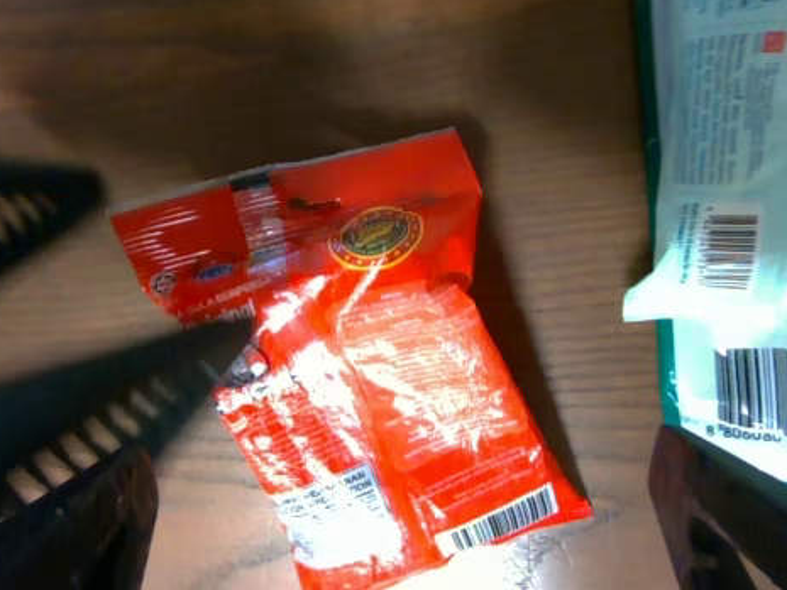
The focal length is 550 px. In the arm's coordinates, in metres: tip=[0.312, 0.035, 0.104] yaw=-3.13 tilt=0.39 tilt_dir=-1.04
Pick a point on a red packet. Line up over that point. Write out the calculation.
Red packet: at (369, 401)
Where the gripper would land: (439, 372)
Gap right in the image ≈ -0.022 m
Gap up in the image ≈ -0.011 m
Image right, in the arm's axes = (cos(yaw), sin(yaw)) = (cos(-3.13), sin(-3.13)) = (-1.000, -0.012)
Image up, in the arm's axes = (-sin(yaw), cos(yaw)) = (0.012, -1.000)
Move = gap right × image right + gap up × image up = -0.022 × (-1.000, -0.012) + (-0.011) × (0.012, -1.000) = (0.022, 0.011) m
New position = tip + move = (0.312, 0.035) + (0.022, 0.011) = (0.334, 0.046) m
Length of the move = √(0.022² + 0.011²) = 0.025 m
Lined up already (within 0.02 m)? 0.025 ≥ 0.02, so no
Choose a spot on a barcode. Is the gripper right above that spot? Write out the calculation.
Barcode: at (784, 387)
Where the gripper would land: (439, 372)
Gap right in the image ≈ 0.107 m
Gap up in the image ≈ -0.006 m
Image right, in the arm's axes = (cos(yaw), sin(yaw)) = (cos(-3.13), sin(-3.13)) = (-1.000, -0.012)
Image up, in the arm's axes = (-sin(yaw), cos(yaw)) = (0.012, -1.000)
Move = gap right × image right + gap up × image up = 0.107 × (-1.000, -0.012) + (-0.006) × (0.012, -1.000) = (-0.107, 0.005) m
New position = tip + move = (0.312, 0.035) + (-0.107, 0.005) = (0.205, 0.040) m
Length of the move = √((-0.107)² + 0.005²) = 0.107 m
Lined up (within 0.02 m)? 0.107 ≥ 0.02, so no
